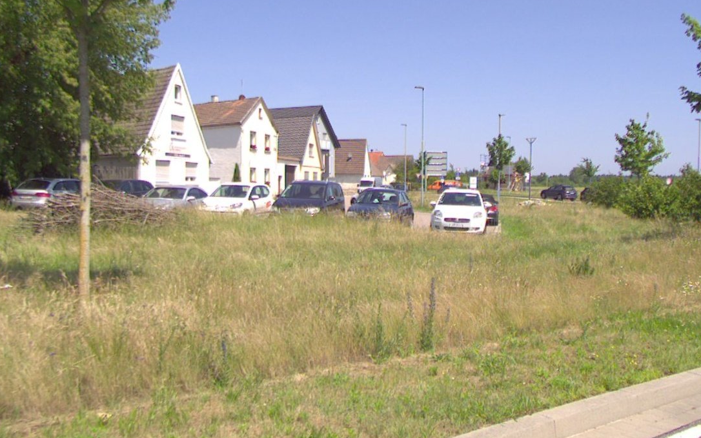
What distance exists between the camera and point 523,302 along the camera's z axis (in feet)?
23.7

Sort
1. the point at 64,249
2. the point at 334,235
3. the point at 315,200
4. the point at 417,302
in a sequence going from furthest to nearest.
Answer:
the point at 315,200 → the point at 334,235 → the point at 64,249 → the point at 417,302

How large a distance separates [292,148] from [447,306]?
5607 cm

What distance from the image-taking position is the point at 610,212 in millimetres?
30683

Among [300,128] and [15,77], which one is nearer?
[15,77]

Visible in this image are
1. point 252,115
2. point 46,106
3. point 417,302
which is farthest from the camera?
point 252,115

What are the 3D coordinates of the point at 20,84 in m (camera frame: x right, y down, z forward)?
(-11.78, -4.61, 22.59)

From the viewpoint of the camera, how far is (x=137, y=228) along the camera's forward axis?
12.8 metres

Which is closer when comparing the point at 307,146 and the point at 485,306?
the point at 485,306

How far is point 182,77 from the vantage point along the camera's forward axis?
125ft

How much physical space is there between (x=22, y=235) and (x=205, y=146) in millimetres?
30195

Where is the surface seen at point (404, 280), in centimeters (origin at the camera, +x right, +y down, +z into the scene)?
(69, 76, 828)

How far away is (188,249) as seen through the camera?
11919 millimetres

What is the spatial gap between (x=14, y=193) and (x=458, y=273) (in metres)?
19.2

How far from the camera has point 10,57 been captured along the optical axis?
23.6m

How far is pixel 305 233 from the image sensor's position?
13825mm

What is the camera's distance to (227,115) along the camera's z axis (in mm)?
49272

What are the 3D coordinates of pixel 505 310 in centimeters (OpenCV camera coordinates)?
(172, 98, 718)

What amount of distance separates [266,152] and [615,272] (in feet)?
143

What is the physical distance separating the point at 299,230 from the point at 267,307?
25.7ft

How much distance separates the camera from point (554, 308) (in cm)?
757

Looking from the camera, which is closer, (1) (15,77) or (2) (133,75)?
(1) (15,77)

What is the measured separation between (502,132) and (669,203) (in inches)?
1122
